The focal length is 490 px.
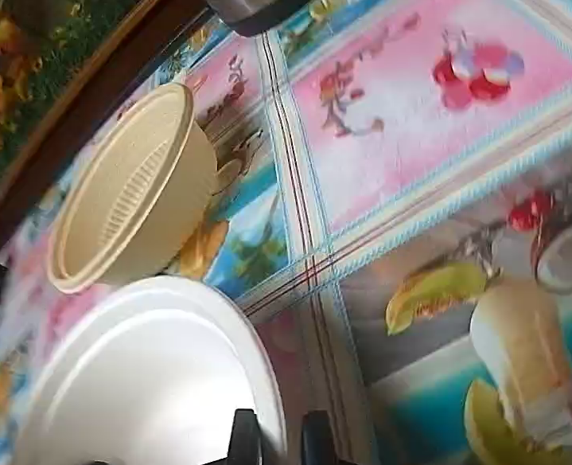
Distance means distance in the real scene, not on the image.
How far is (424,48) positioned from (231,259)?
143 millimetres

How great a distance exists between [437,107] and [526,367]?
119 mm

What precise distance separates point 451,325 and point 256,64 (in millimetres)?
261

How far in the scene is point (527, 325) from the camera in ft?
0.417

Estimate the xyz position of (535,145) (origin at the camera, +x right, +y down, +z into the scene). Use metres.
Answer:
(0.087, -0.033, 0.155)

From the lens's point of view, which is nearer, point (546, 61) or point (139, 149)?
point (546, 61)

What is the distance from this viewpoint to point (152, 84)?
0.502 m

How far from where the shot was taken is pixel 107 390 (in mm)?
186

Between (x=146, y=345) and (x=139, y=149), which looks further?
(x=139, y=149)

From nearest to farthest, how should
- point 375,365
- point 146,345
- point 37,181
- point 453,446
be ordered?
point 453,446
point 375,365
point 146,345
point 37,181

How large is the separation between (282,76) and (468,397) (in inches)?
9.42

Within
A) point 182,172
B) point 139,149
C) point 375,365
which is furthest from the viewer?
point 139,149

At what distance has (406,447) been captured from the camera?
5.20 inches

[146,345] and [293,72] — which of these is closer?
[146,345]

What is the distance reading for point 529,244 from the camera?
0.457ft

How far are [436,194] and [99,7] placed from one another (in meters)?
1.212

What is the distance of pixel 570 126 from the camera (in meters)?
0.148

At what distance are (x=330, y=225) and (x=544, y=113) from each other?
0.322ft

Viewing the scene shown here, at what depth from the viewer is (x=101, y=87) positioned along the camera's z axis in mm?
1185

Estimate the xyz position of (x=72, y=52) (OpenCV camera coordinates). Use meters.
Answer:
(-0.554, -0.497, 1.158)

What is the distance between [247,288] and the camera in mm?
222

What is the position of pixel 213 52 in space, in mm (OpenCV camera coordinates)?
(-65, -167, 427)

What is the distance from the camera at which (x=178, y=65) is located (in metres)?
0.473
